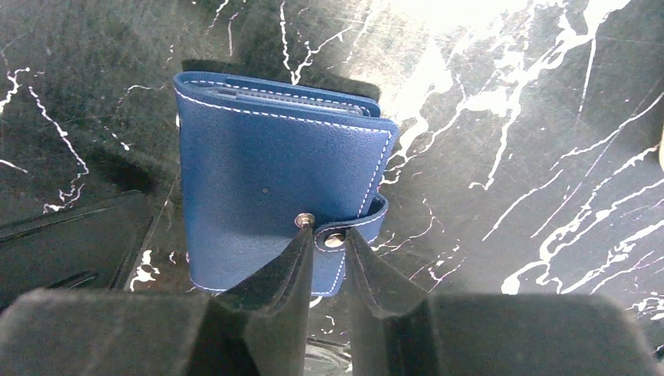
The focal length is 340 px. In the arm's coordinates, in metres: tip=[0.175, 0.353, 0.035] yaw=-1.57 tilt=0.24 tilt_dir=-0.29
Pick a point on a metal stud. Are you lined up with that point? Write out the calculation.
Metal stud: at (305, 219)
Where the gripper would land: (313, 205)
Gap right in the image ≈ -0.003 m
Gap up in the image ≈ 0.005 m, after correcting for the viewing angle (in raw pixels, the point is below the landing spot)
Image right, in the arm's axes = (cos(yaw), sin(yaw)) = (cos(-1.57), sin(-1.57)) = (0.001, -1.000)
Image up, in the arm's axes = (-sin(yaw), cos(yaw)) = (1.000, 0.001)
Move = gap right × image right + gap up × image up = -0.003 × (0.001, -1.000) + 0.005 × (1.000, 0.001) = (0.005, 0.003) m
New position = tip + move = (0.175, 0.353) + (0.005, 0.003) = (0.180, 0.356) m
Length of the move = √(0.005² + 0.003²) = 0.006 m
Lined up (within 0.02 m)? 0.006 < 0.02, so yes
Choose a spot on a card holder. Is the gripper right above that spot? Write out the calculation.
Card holder: at (286, 145)
Where the gripper would land: (313, 205)
Gap right in the image ≈ -0.009 m
Gap up in the image ≈ 0.041 m
Image right, in the arm's axes = (cos(yaw), sin(yaw)) = (cos(-1.57), sin(-1.57)) = (0.001, -1.000)
Image up, in the arm's axes = (-sin(yaw), cos(yaw)) = (1.000, 0.001)
Move = gap right × image right + gap up × image up = -0.009 × (0.001, -1.000) + 0.041 × (1.000, 0.001) = (0.041, 0.009) m
New position = tip + move = (0.175, 0.353) + (0.041, 0.009) = (0.216, 0.362) m
Length of the move = √(0.041² + 0.009²) = 0.042 m
Lined up (within 0.02 m)? 0.042 ≥ 0.02, so no
